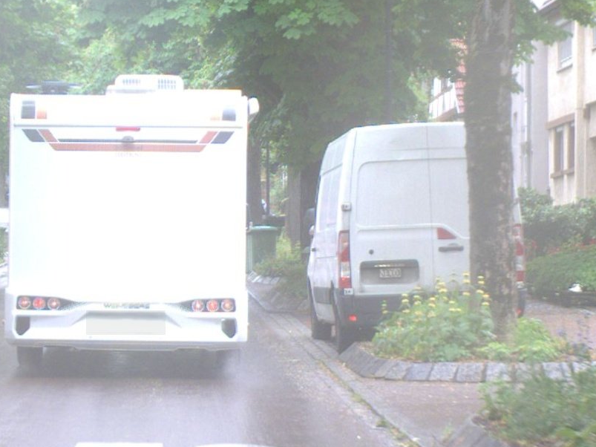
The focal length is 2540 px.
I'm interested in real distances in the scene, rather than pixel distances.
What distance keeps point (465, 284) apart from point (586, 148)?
1506 inches

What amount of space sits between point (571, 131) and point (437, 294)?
36.9 m

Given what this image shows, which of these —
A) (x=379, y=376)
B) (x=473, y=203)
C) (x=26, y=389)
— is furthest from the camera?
(x=473, y=203)

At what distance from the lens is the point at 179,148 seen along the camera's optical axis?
22967mm

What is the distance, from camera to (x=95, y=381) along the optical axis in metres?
23.0

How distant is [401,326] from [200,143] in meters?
3.77

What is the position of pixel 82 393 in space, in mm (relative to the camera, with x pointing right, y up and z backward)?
(-1936, -1515, -22823)

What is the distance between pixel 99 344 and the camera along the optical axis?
75.1 feet

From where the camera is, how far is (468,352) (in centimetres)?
2310

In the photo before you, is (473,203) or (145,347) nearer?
(145,347)

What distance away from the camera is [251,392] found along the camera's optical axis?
71.3ft

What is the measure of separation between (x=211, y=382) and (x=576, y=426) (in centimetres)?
818

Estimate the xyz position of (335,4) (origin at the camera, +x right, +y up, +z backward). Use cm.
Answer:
(53, 305, -3576)

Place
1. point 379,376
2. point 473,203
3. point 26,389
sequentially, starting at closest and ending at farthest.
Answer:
point 26,389
point 379,376
point 473,203

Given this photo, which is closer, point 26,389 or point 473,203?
point 26,389

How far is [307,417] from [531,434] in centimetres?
417

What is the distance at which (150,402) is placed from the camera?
2295 cm

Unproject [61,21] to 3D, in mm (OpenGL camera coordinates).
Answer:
(-4176, 3557, -44892)

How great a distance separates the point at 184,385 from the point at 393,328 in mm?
5639

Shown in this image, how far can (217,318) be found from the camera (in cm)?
2292

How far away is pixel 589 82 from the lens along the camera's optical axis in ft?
201

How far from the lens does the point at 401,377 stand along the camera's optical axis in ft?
76.0

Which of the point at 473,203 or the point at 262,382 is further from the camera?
the point at 473,203
